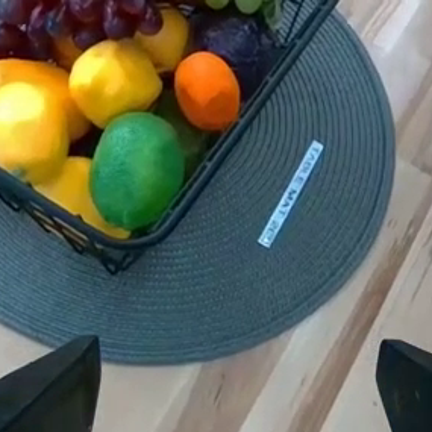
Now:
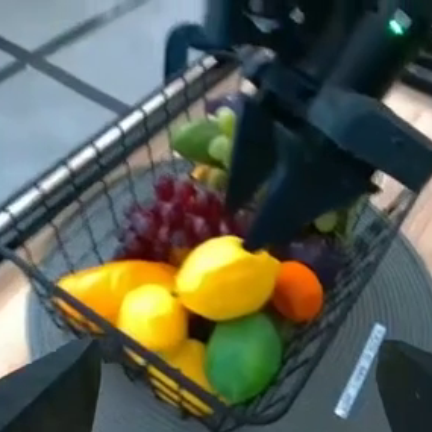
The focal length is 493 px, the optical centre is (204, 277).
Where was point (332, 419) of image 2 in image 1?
[255, 248]
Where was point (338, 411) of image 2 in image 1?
[262, 240]
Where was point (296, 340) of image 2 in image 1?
[206, 152]
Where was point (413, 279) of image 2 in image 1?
[361, 88]
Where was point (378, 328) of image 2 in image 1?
[314, 146]
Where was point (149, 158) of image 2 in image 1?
out of view
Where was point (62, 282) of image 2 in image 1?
out of view
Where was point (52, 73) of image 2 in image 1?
out of view
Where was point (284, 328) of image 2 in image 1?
[190, 138]
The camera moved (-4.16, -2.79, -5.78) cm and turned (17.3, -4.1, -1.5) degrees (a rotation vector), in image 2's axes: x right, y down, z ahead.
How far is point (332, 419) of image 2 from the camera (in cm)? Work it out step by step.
In image 1: (255, 248)
Lens distortion: small
With the camera's turn undone = (255, 248) rotated by (-17.3, 4.1, 1.5) degrees = (292, 402)
Disparity in x = 292 - 332 = -40 px
Pixels from centre = 292 - 204 = 88 px
Depth = (focal length * move right - pixels from centre * move ahead) / disparity = (493 * (-4.16) - 88 * (-5.78)) / (-40) = (-2050.88 - (-508.64)) / (-40) = -1542.24 / (-40) = 38.6 cm
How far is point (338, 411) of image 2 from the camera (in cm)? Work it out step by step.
In image 1: (262, 240)
Lens distortion: small
With the camera's turn undone = (262, 240) rotated by (-17.3, 4.1, 1.5) degrees = (299, 393)
Disparity in x = 299 - 338 = -39 px
Pixels from centre = 299 - 204 = 95 px
Depth = (focal length * move right - pixels from centre * move ahead) / disparity = (493 * (-4.16) - 95 * (-5.78)) / (-39) = (-2050.88 - (-549.1)) / (-39) = -1501.78 / (-39) = 38.5 cm
